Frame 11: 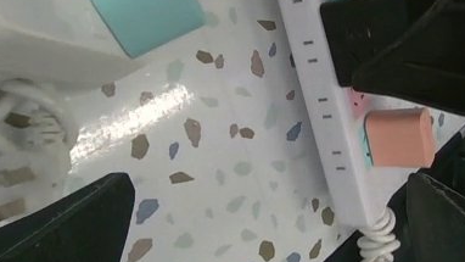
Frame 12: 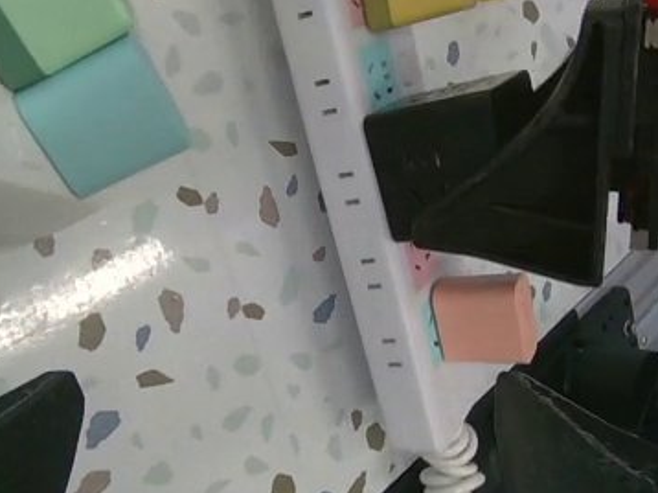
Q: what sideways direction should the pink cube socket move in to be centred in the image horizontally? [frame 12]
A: left
